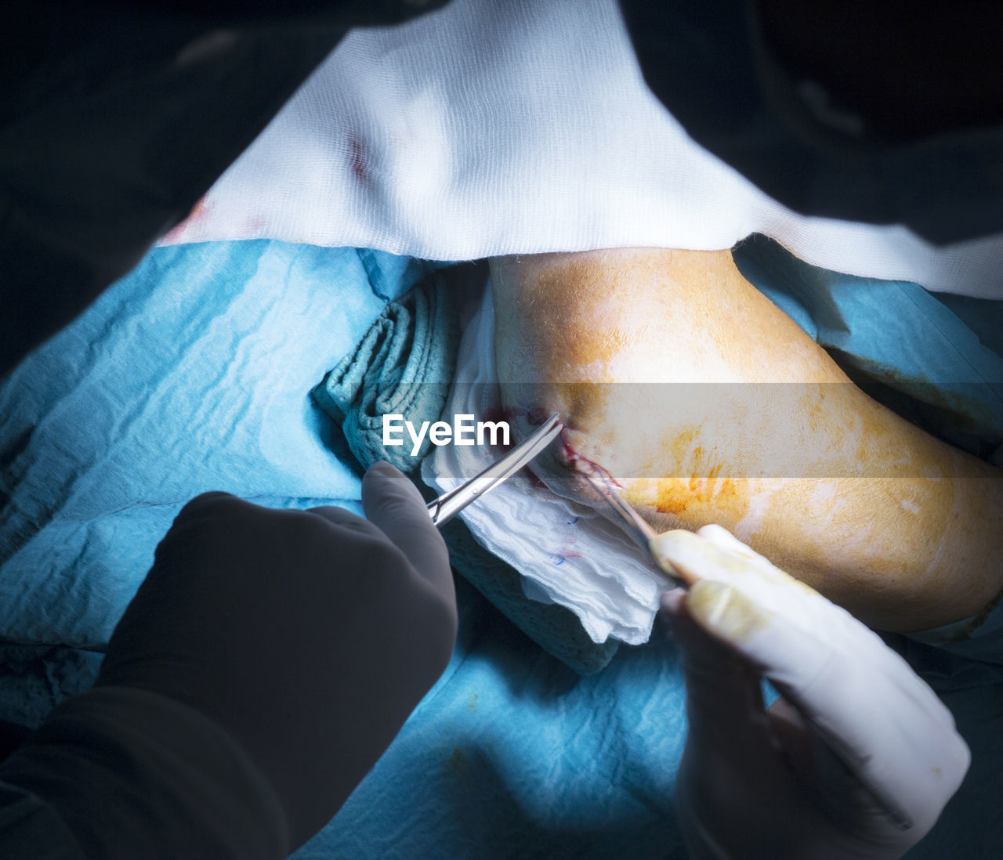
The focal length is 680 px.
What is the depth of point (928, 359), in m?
0.439
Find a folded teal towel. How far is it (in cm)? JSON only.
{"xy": [418, 396], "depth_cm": 43.0}
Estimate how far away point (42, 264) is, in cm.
23.1
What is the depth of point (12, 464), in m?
0.364
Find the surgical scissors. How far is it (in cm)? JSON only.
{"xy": [494, 473], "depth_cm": 35.8}
